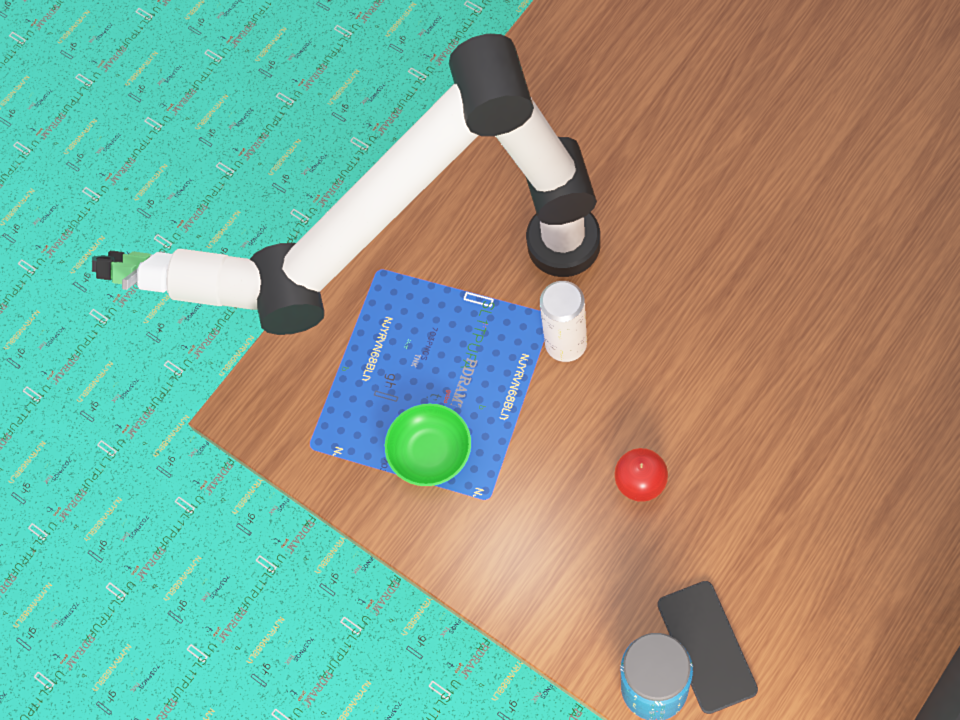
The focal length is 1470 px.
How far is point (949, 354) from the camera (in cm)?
180.9
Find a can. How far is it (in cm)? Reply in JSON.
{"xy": [564, 320], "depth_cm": 173.0}
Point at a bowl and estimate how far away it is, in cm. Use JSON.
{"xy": [427, 444], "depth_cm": 182.1}
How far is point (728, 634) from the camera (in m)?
1.695
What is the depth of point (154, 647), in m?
2.440
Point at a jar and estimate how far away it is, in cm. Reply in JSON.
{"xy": [655, 676], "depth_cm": 155.9}
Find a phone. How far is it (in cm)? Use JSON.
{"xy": [708, 647], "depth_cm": 169.1}
